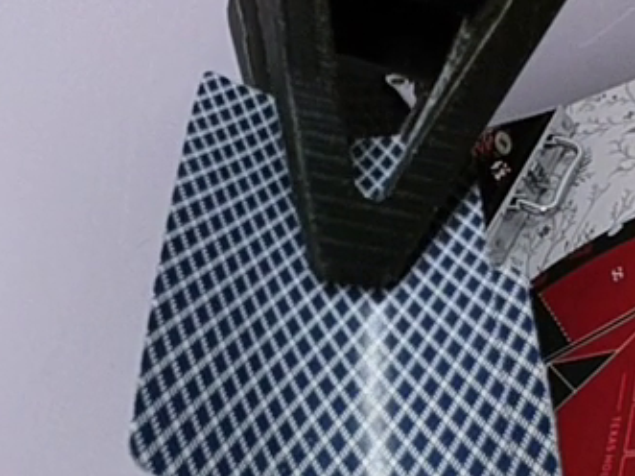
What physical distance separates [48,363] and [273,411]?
586mm

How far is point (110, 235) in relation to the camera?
67.6 centimetres

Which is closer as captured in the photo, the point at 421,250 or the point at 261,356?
the point at 261,356

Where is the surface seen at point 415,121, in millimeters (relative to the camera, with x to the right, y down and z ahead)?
(19, -23, 128)

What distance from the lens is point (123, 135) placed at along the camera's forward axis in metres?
0.712

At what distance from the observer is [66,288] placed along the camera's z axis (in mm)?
635

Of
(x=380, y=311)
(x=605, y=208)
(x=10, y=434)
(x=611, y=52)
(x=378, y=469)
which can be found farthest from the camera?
(x=611, y=52)

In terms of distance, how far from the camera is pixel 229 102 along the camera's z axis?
0.124 m

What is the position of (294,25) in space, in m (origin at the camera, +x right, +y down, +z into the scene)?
(-0.005, -0.038, 0.113)

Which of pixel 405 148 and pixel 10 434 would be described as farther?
pixel 10 434

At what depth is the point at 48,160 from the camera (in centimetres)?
65.5

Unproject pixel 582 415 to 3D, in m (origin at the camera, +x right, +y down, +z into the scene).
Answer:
(0.169, 0.113, 0.385)

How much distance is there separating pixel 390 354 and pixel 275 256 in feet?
0.084

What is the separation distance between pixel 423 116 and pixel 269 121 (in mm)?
30

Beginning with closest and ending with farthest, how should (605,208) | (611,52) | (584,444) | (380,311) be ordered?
1. (380,311)
2. (584,444)
3. (605,208)
4. (611,52)

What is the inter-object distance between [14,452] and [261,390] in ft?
1.898

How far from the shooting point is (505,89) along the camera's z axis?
0.399 ft

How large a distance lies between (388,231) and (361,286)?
1.1 cm

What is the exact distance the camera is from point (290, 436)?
8.7 centimetres

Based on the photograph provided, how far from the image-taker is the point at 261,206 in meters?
0.114

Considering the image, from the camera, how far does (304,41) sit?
0.372ft

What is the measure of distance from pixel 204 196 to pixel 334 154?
2.4 centimetres
